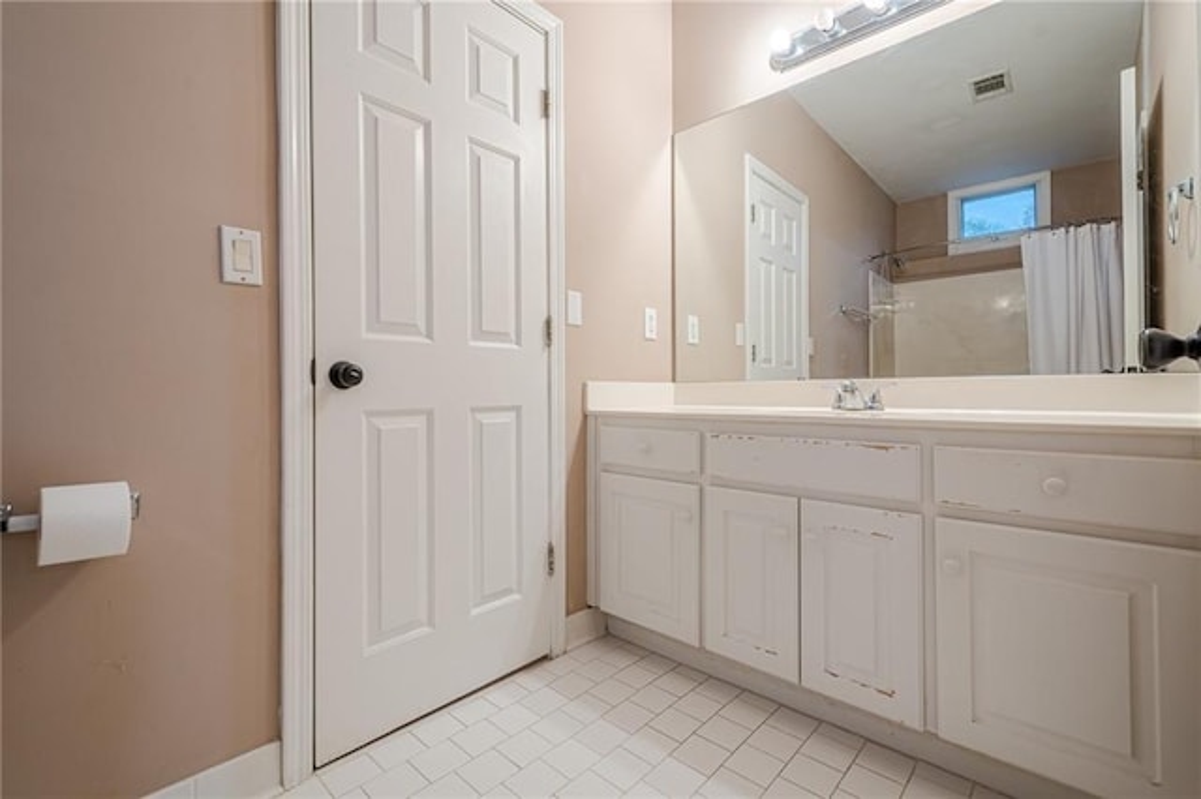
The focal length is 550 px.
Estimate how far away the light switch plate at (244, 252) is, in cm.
114.1
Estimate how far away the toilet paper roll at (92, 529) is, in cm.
89.6
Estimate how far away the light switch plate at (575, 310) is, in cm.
187.7
